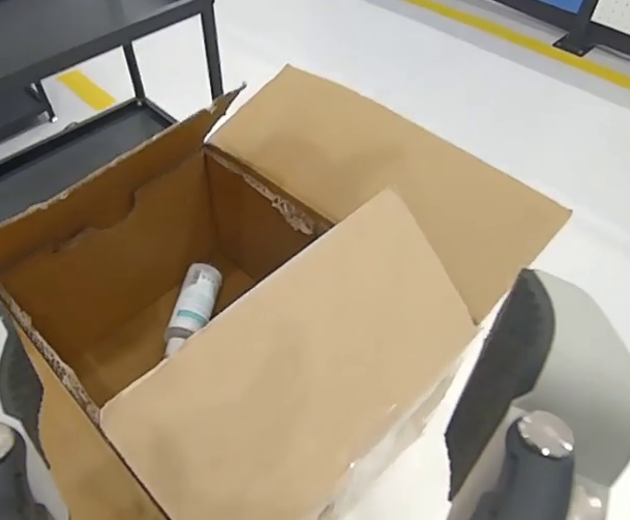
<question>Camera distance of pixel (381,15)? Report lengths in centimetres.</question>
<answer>The camera is 236.4 cm from pixel (381,15).</answer>
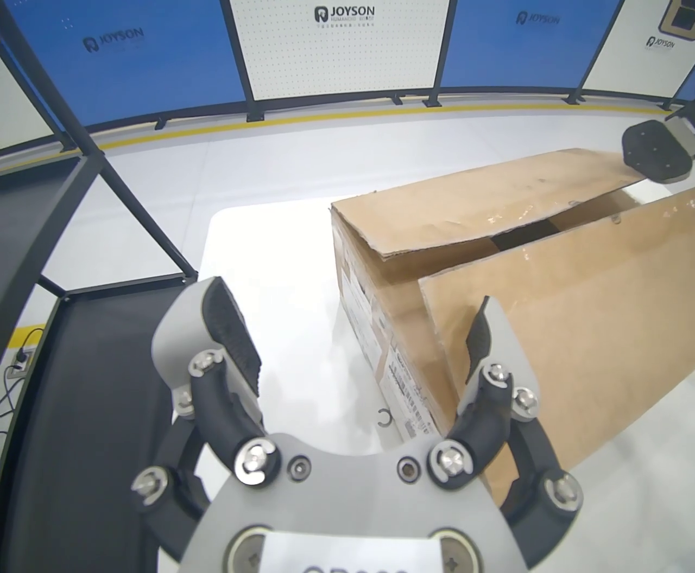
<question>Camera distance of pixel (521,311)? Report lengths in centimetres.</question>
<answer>The camera is 13.8 cm from pixel (521,311).</answer>
